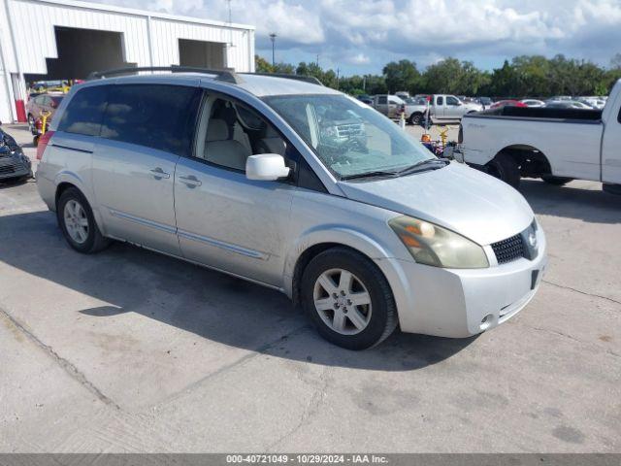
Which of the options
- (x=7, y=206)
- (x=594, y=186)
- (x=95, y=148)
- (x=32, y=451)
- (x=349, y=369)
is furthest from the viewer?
(x=594, y=186)

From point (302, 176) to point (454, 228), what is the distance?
1.11 m

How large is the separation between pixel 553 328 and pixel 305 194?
2.20 meters

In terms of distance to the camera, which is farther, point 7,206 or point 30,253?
point 7,206

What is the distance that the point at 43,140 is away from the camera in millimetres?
5664

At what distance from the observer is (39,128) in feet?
57.3

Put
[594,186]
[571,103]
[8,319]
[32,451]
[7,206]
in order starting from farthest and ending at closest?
[571,103]
[594,186]
[7,206]
[8,319]
[32,451]

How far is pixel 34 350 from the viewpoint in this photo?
3.57 m

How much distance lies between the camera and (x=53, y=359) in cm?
346

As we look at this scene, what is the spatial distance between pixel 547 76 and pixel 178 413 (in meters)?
71.3

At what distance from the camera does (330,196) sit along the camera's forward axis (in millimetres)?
3479

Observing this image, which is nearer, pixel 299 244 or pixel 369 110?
pixel 299 244

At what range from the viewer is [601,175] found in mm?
7613

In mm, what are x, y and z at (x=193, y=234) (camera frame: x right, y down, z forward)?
(-963, 12, 4238)

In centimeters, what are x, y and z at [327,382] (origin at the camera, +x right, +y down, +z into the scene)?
(11, 94, 323)

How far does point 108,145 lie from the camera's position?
15.9ft

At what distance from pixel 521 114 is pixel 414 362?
24.1 feet

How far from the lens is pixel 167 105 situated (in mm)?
4457

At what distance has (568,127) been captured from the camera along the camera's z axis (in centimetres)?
779

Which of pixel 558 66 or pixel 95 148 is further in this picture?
pixel 558 66

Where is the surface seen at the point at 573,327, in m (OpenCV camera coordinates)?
(2.05, 0.73, 4.00)

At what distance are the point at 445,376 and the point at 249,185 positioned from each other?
190 centimetres

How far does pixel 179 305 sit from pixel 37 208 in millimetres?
4652
